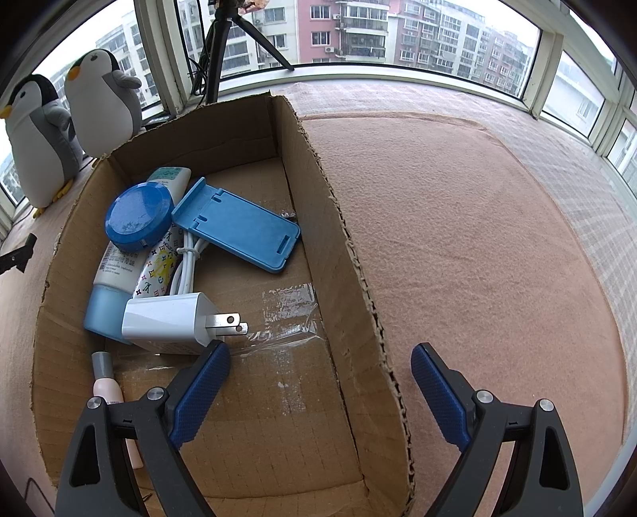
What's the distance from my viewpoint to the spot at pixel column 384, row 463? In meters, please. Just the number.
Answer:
0.063
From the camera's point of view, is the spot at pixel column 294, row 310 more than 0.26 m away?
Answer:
nope
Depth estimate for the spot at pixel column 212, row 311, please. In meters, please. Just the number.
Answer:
0.111
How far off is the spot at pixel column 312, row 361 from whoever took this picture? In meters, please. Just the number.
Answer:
0.115
